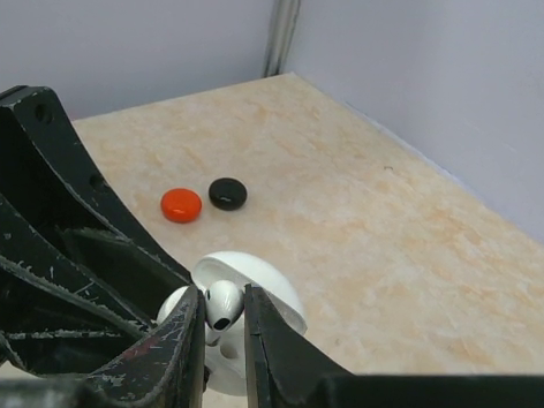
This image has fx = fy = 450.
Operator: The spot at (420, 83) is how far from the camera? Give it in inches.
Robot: 28.3 inches.
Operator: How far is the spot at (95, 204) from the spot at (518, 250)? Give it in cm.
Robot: 60.4 centimeters.
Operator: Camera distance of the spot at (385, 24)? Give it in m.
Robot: 0.732 meters.
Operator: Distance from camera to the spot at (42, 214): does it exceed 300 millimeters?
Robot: No.
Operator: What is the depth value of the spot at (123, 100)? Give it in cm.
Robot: 74.6 centimeters.
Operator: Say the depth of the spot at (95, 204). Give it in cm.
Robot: 16.6 centimeters.
